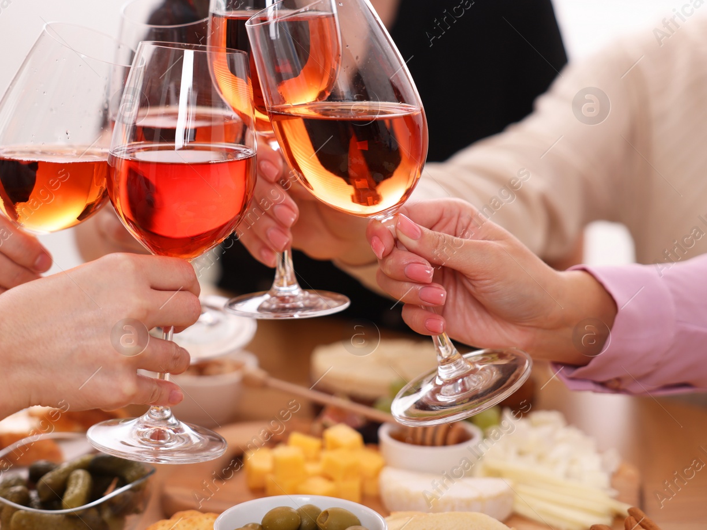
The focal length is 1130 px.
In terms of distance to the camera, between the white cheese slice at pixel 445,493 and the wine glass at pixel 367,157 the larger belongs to the white cheese slice.
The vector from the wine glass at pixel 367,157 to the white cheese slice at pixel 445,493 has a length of 0.235 m.
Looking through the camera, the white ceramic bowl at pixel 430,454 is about 0.692 m away.
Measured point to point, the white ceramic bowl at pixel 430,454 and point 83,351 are 0.254 m apart.
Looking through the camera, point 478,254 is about 0.595 m away.
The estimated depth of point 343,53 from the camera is 0.530 m.
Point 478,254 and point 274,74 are 0.150 m apart.
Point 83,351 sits 0.546 m from the camera.
